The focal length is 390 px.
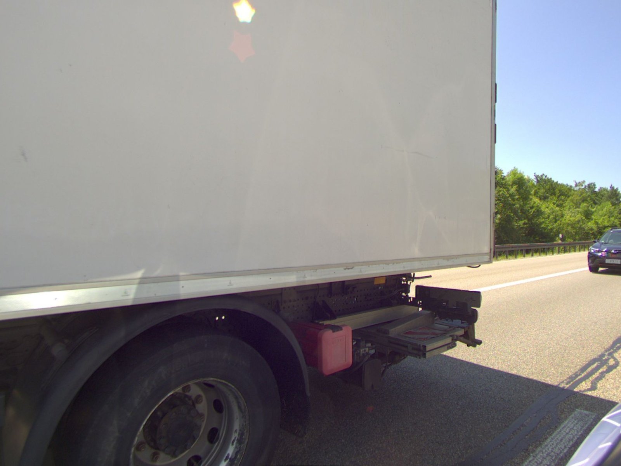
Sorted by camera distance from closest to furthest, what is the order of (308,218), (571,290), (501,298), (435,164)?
(308,218) < (435,164) < (501,298) < (571,290)

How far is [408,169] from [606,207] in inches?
3506

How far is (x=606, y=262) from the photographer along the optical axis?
14.3 m

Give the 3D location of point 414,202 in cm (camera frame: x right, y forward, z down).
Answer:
(78, 287, -22)

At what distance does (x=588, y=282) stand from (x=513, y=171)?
1312 inches

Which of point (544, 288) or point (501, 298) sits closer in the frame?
point (501, 298)

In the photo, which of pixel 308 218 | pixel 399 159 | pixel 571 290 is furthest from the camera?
pixel 571 290

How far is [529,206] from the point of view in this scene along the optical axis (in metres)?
42.7

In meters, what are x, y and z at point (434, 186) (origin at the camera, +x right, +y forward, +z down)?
(0.98, 3.05, -0.35)

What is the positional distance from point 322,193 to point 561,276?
44.1ft

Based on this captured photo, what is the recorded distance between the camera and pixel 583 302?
824 centimetres

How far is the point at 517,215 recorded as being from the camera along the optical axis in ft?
129

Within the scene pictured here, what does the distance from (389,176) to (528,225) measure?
4520 cm

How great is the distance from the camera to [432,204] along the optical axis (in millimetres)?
3024

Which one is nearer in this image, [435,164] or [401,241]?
[401,241]

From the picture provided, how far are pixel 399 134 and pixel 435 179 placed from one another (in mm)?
550

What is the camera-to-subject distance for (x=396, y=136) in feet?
8.85

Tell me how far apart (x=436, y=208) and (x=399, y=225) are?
494 millimetres

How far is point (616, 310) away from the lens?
7.41m

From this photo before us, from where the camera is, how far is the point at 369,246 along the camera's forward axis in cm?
254

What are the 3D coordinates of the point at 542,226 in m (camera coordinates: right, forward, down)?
(26.22, 43.89, -0.74)

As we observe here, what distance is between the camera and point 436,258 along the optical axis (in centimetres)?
300

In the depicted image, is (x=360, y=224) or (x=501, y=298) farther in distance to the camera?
(x=501, y=298)
